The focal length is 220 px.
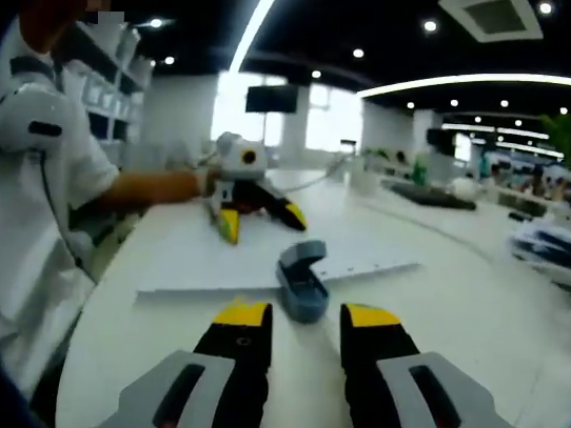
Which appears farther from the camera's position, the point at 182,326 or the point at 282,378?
the point at 182,326

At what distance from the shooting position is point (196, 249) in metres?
0.225

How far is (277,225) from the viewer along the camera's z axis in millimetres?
300

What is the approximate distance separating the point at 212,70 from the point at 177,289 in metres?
4.453

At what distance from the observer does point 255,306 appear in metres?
0.098

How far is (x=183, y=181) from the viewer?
40.2cm

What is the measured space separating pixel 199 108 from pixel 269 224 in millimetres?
4117

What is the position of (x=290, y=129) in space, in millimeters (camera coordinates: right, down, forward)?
(79, -1643, 4166)

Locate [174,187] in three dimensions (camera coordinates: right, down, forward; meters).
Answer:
(-0.215, -0.048, 0.393)

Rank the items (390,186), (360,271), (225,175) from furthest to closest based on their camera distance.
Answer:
(390,186) > (225,175) > (360,271)

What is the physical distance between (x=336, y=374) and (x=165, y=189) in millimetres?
411

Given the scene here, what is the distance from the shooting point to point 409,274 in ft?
0.582

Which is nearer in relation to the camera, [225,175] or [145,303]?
[145,303]

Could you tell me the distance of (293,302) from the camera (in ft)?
0.441

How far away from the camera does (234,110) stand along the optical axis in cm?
381.7

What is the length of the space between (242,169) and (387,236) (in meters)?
0.216

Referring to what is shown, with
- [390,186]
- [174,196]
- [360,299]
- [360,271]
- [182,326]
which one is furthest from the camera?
[390,186]

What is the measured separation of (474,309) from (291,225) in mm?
232

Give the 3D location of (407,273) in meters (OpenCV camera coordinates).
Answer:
(0.111, 0.057, 0.180)

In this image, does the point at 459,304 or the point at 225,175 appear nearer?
the point at 459,304

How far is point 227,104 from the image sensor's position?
3.743m

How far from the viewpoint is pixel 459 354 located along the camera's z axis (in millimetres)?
84

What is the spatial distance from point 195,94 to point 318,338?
14.400ft
